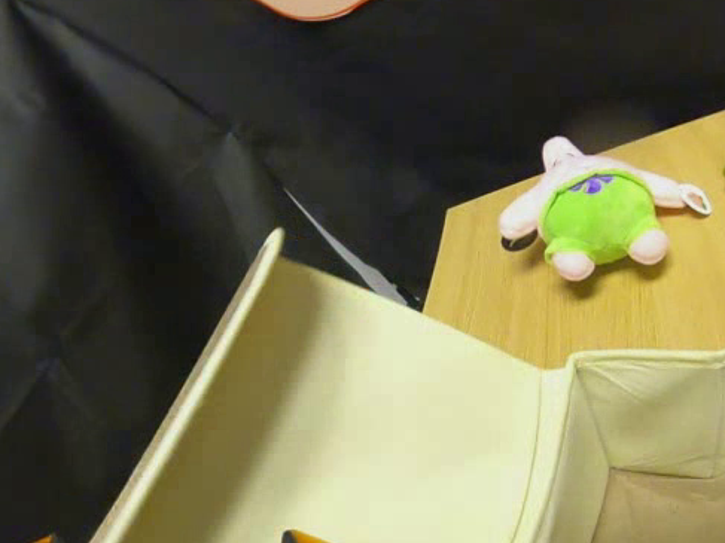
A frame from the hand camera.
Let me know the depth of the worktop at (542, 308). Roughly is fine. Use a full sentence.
The camera sees the worktop at (542, 308) at a depth of 539 mm.
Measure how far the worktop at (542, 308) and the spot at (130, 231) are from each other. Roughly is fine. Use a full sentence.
From the worktop at (542, 308) to the spot at (130, 231) it is 661 mm.
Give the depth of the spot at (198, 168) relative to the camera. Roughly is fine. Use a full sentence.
The camera sees the spot at (198, 168) at a depth of 894 mm.
